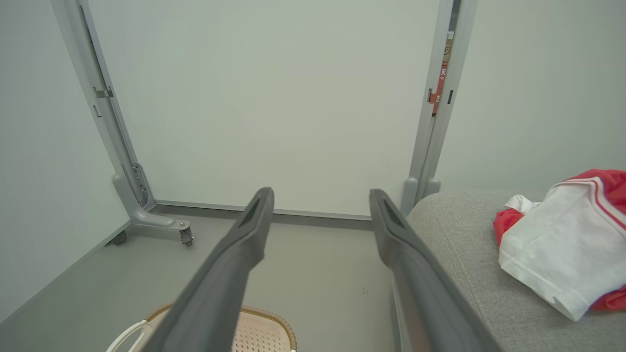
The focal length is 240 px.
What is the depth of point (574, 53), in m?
0.54
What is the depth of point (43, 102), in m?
0.54
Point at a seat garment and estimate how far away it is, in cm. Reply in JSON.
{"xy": [562, 249], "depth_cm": 23.6}
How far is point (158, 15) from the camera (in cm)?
63.7
